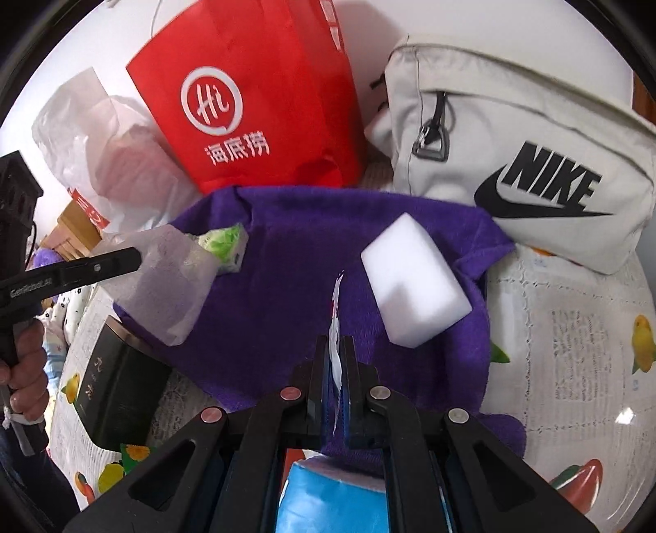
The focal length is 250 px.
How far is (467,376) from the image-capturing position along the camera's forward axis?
0.122 metres

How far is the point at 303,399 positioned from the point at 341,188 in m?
0.208

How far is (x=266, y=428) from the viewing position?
0.199 ft

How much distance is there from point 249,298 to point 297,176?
137 millimetres

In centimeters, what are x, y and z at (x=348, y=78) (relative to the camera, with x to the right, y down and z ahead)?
(1.7, -22.6, 21.9)

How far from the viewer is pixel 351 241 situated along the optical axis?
0.236 m

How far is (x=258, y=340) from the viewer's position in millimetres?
200

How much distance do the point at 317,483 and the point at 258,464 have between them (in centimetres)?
6.5

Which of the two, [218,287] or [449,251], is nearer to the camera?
[449,251]

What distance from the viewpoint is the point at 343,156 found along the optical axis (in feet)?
0.793

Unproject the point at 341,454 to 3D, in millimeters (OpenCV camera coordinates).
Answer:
(4, 94, 111)

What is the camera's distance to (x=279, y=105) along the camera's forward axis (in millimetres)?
187

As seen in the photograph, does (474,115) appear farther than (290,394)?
Yes

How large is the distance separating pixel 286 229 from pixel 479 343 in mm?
218

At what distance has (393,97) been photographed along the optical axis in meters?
0.189

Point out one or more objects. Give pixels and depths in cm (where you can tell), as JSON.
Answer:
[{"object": "blue tissue pack", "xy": [332, 495], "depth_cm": 8.3}, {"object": "thin white snack sachet", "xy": [336, 311]}, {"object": "beige Nike pouch", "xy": [524, 163], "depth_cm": 13.9}, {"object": "dark box", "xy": [115, 381]}]

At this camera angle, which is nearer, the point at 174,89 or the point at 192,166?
the point at 174,89

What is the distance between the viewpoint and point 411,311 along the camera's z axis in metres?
0.144
